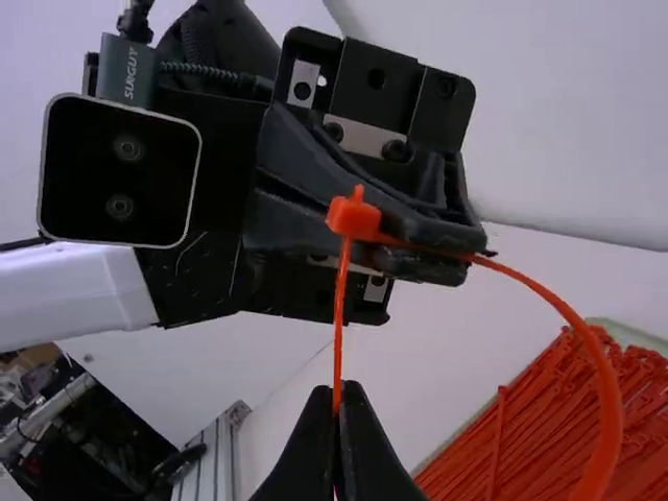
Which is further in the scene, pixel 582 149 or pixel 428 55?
pixel 428 55

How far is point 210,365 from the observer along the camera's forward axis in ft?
2.639

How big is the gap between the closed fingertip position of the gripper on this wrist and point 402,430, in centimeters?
49.8

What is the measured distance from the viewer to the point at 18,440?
5.399 feet

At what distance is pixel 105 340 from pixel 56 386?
121.9 centimetres

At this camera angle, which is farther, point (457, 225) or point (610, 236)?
point (610, 236)

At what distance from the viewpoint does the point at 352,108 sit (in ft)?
0.461

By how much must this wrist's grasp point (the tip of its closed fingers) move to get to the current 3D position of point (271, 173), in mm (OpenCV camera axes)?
(-20, -59, 27)

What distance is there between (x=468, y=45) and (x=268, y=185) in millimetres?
579

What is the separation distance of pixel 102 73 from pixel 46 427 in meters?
2.091

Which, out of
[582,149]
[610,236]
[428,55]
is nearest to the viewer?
[582,149]

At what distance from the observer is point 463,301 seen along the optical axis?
0.685 meters

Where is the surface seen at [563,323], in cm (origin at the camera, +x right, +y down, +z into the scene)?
(28.9, 8.6, 51.7)

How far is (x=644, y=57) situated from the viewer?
40.1 cm

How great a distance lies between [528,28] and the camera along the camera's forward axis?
48.6cm

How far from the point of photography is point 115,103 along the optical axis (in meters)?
0.117

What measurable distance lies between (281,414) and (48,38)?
0.736 meters

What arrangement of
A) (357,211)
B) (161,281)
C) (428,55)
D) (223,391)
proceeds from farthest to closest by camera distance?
(223,391)
(428,55)
(161,281)
(357,211)

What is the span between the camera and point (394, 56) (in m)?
0.139

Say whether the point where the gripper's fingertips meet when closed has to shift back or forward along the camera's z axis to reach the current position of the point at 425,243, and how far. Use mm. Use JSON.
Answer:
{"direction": "back", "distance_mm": 22}

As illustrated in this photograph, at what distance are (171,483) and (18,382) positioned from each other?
2.136m

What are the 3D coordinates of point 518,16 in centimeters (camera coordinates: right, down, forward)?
(21.9, -28.7, 48.6)

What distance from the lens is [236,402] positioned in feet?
2.729

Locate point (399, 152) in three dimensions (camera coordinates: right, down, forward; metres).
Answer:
(0.021, -0.033, 0.134)

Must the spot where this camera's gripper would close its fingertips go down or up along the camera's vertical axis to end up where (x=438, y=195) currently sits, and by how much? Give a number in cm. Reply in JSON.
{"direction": "up", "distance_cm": 5.0}

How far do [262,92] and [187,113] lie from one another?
0.059 m

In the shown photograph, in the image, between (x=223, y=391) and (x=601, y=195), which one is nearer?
(x=601, y=195)
